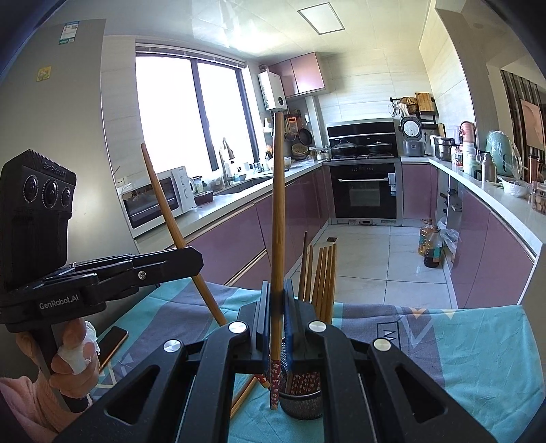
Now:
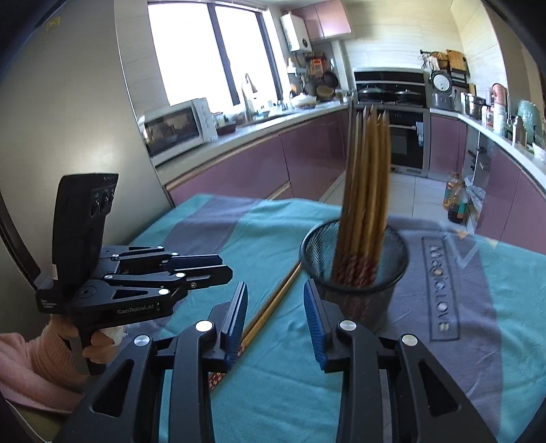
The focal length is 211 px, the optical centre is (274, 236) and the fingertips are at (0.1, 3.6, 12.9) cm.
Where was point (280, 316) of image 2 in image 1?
[253, 399]
